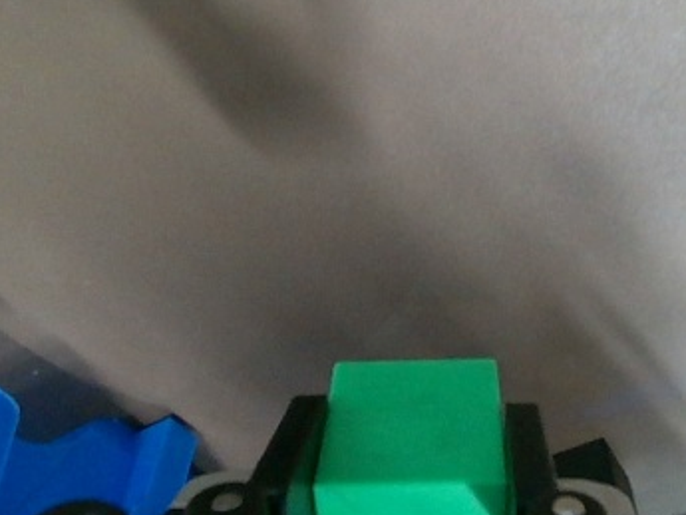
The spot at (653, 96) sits 218mm from the camera.
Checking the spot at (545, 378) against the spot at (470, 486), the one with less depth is the spot at (470, 486).
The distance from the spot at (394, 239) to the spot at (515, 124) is 59mm.
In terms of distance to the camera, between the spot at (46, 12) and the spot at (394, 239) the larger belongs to the spot at (394, 239).
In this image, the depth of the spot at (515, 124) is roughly 228mm.
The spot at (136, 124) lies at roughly 240mm from the camera.
